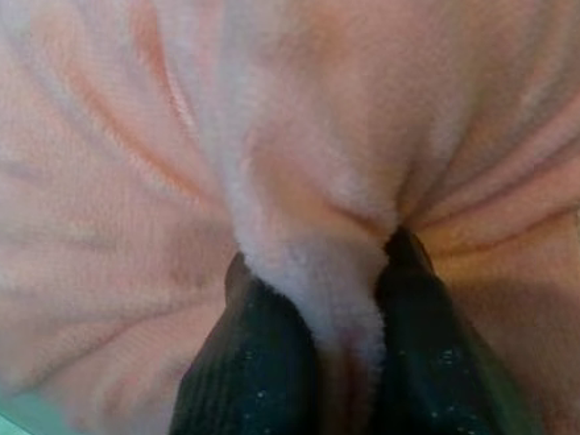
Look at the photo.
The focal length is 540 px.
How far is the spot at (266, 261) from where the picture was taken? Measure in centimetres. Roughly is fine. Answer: 6cm
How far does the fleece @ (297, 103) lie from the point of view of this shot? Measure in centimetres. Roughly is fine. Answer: 7cm
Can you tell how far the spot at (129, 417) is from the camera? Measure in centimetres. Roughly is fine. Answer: 11cm
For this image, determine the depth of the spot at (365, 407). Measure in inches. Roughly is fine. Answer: 3in
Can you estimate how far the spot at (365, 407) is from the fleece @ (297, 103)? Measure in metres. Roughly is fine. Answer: 0.04m
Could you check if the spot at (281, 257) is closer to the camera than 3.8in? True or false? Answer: true
